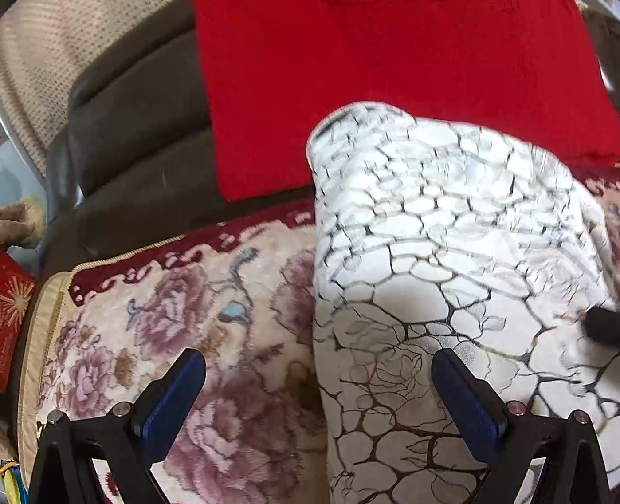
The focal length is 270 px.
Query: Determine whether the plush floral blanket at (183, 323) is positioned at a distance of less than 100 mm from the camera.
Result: No.
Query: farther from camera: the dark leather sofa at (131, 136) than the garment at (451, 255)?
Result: Yes.
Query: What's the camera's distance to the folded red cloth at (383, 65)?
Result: The folded red cloth at (383, 65) sits about 345 mm away.
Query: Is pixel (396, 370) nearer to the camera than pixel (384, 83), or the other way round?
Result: It's pixel (396, 370).
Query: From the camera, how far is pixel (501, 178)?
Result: Its depth is about 175 mm.
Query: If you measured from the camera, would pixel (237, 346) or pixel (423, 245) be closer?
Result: The nearer one is pixel (423, 245).
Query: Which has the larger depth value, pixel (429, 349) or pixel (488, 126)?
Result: It's pixel (488, 126).
